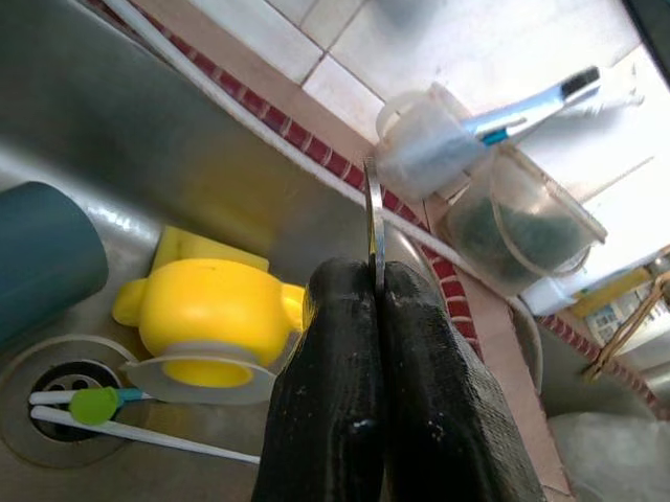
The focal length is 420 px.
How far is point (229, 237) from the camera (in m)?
0.356
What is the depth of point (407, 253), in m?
0.347
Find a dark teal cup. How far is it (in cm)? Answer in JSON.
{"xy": [52, 251], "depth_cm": 23.1}
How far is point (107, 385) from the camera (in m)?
0.282
